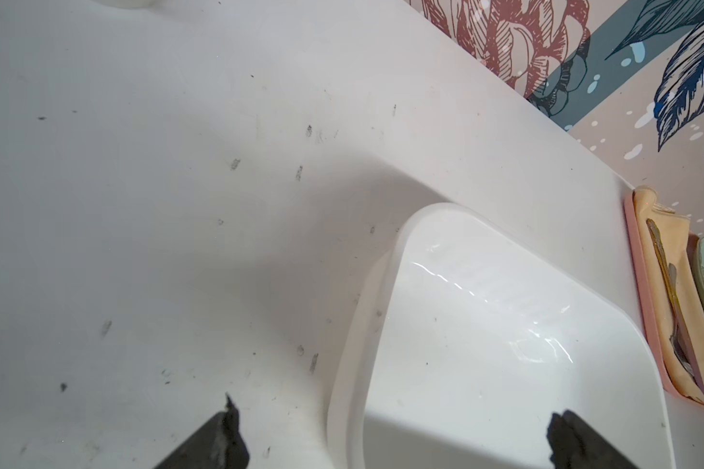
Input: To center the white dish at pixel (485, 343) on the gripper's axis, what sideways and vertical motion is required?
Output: right by 7 centimeters, down by 9 centimeters
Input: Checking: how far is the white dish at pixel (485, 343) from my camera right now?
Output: 26 centimeters
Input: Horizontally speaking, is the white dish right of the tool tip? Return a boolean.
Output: true
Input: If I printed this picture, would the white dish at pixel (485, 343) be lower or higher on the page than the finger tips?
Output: higher
